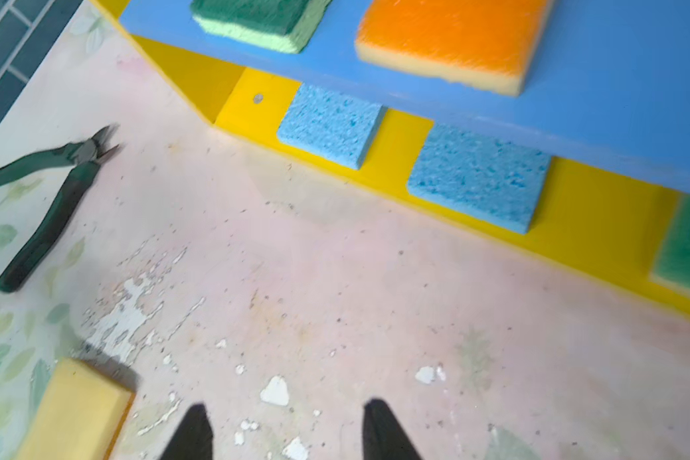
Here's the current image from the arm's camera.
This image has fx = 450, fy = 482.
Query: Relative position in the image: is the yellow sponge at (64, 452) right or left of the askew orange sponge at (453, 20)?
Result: left
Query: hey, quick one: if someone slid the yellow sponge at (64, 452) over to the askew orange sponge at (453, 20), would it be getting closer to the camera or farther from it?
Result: closer
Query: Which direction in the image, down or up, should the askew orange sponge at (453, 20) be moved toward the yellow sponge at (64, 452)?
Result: down
